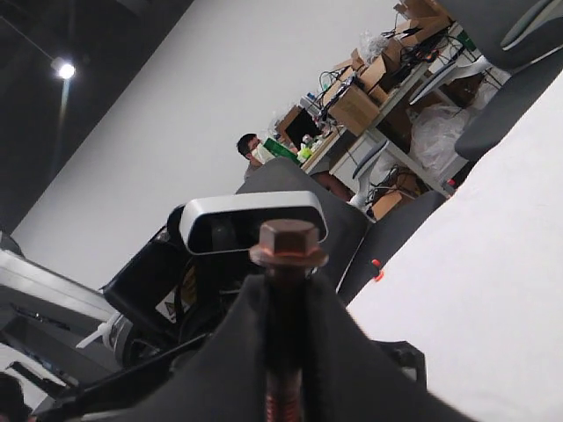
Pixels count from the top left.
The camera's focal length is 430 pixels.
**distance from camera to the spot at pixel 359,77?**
2.25 meters

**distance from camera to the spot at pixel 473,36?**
1.55 meters

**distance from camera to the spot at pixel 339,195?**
2.75 meters

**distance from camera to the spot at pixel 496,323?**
0.38 meters

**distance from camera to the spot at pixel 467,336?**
0.39 meters

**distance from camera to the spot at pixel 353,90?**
2.07 meters

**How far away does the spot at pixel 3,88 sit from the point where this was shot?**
3.63 meters

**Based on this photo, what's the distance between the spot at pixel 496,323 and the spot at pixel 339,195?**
2.38 meters

